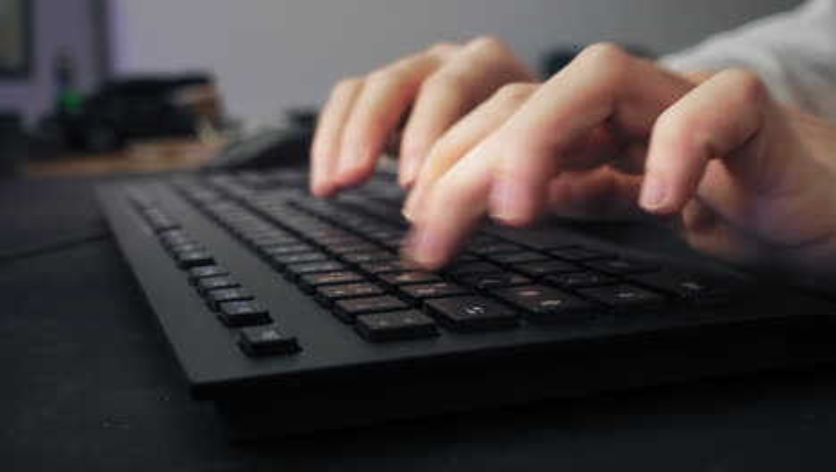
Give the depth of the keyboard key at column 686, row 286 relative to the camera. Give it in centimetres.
23.2 cm
